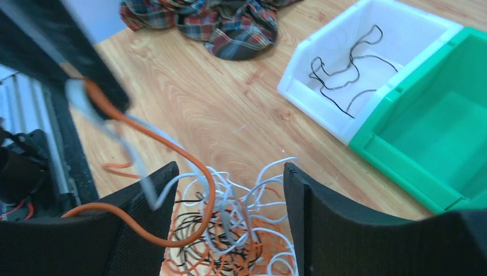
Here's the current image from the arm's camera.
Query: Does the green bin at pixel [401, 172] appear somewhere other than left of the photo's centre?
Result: yes
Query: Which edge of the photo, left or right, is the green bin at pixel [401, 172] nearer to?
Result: right
